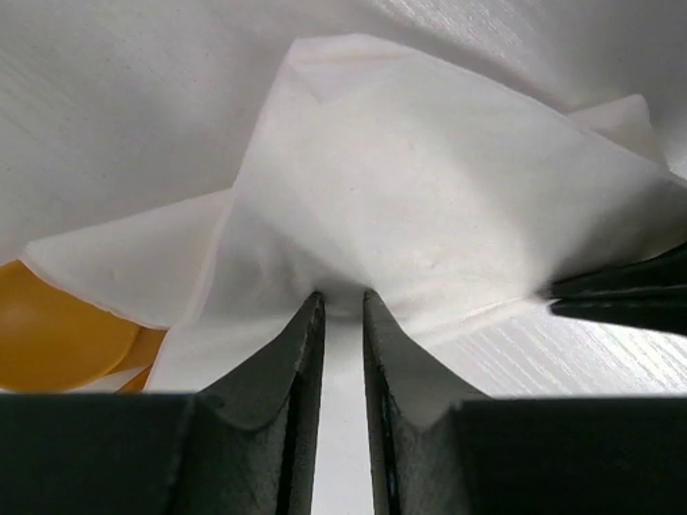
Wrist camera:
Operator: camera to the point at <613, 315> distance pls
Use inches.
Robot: Its depth is about 4.8 inches.
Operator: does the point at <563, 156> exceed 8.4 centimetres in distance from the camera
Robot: Yes
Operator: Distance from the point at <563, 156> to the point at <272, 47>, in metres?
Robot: My estimate is 0.077 metres.
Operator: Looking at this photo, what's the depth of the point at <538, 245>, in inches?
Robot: About 5.7 inches from the camera.
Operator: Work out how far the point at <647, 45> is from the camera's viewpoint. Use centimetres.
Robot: Approximately 12.5 centimetres.
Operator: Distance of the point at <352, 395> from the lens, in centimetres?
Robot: Maybe 18.0 centimetres.
